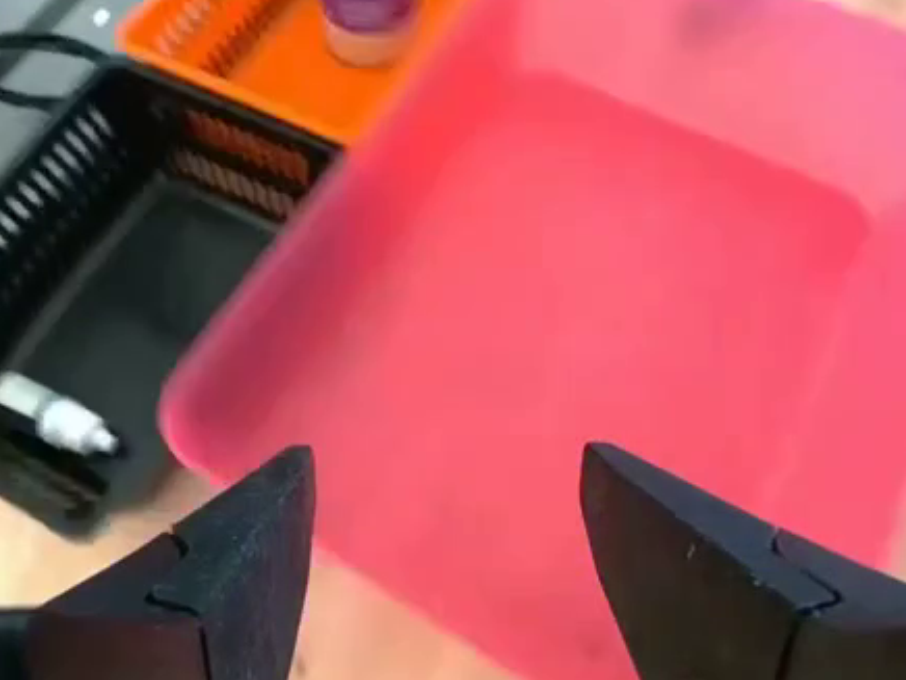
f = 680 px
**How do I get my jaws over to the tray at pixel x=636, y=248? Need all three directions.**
9.4 centimetres right, 0.1 centimetres up and 17.8 centimetres forward.

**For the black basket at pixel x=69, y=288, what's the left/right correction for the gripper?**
13.9 centimetres left, roughly.

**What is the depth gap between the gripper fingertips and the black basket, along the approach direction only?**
17.0 centimetres or so.

